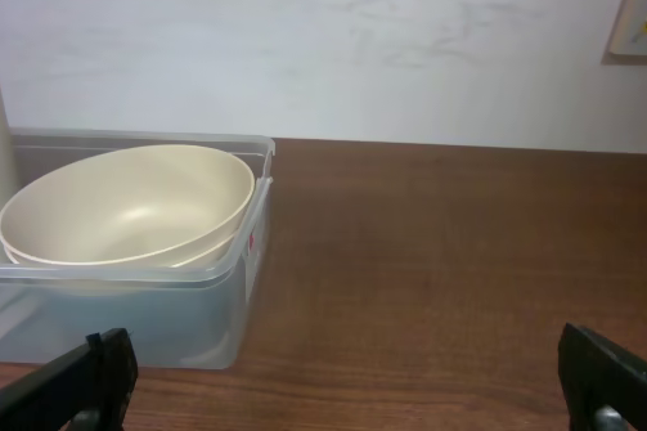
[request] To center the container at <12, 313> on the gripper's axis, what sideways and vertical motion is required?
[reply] Move 19.1 centimetres to the left and 9.2 centimetres down.
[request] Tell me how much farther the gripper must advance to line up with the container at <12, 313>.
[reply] 12.0 centimetres more.
